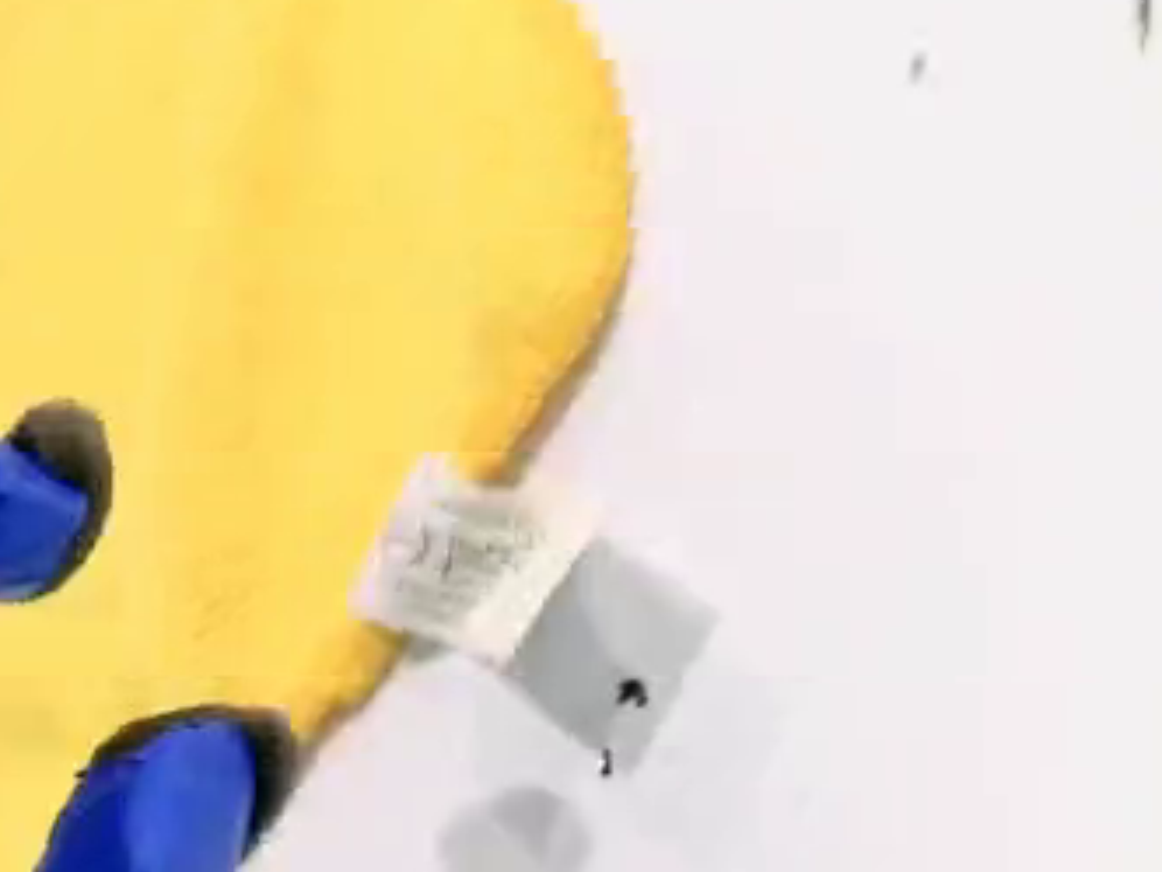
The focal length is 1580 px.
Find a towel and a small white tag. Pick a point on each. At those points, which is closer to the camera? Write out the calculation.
Towel: pixel (8, 64), depth ≈ 26.6 cm
Small white tag: pixel (467, 565), depth ≈ 18.6 cm
Compare the depths: 18.6 < 26.6
Closer: small white tag
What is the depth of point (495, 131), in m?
0.20
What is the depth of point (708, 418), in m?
0.18
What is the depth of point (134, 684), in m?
0.22
